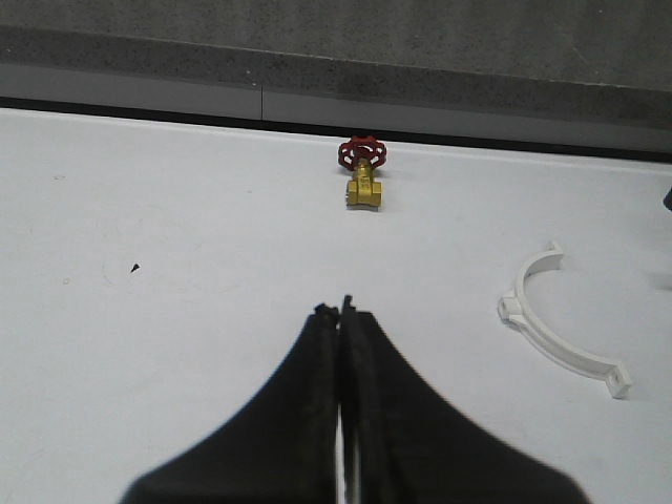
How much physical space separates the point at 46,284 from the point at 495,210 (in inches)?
16.66

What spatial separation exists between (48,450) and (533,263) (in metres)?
0.40

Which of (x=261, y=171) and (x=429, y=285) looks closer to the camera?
(x=429, y=285)

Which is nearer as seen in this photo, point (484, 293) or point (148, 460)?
point (148, 460)

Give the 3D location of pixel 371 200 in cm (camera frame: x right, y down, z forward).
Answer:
(3.4, -2.9, 51.5)

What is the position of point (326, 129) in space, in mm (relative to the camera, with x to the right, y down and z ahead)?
(-13, -118, 616)

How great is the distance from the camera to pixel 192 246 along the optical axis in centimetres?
45.9

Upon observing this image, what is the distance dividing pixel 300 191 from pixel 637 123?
1.352ft

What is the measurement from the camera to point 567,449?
354 millimetres

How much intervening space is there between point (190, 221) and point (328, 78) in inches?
8.72

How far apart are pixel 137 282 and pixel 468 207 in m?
0.33

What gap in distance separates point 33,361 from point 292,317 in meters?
0.18

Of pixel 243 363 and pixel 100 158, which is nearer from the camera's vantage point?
pixel 243 363

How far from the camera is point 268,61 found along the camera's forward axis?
55.6 cm

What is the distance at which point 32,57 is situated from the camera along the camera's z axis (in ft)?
1.79

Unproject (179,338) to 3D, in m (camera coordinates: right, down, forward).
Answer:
(-0.118, 0.082, 0.386)

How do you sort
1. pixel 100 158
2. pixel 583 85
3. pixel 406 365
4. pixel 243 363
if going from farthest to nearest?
pixel 583 85 → pixel 100 158 → pixel 243 363 → pixel 406 365

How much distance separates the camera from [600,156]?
650mm

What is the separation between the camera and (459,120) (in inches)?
24.03

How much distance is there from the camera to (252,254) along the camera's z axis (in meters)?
0.46

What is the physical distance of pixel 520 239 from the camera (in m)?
0.51

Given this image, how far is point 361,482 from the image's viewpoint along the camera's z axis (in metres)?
0.07

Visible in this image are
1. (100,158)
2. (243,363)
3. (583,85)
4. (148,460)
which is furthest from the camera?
(583,85)
